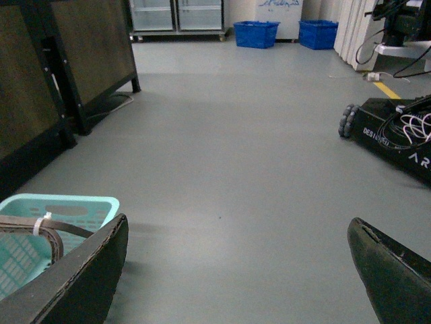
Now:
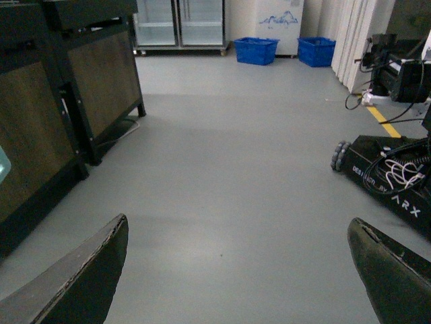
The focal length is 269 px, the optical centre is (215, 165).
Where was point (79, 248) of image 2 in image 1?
on the gripper
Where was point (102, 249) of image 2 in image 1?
on the gripper
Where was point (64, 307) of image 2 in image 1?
on the gripper
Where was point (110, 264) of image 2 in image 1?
on the gripper
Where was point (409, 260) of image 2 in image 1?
on the gripper
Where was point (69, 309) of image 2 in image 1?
on the gripper
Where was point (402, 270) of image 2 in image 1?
on the gripper
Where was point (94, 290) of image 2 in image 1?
on the gripper
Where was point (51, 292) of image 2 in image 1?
on the gripper
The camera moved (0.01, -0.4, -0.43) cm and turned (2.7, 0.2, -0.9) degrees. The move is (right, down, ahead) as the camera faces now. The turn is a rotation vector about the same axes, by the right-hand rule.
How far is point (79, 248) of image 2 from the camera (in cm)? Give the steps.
Same point in image 1: it moves with the camera, so can't triangulate
Depth by eye: about 7.8 cm
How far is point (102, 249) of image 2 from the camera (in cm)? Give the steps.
Same point in image 1: it moves with the camera, so can't triangulate
Depth by eye: about 7.8 cm
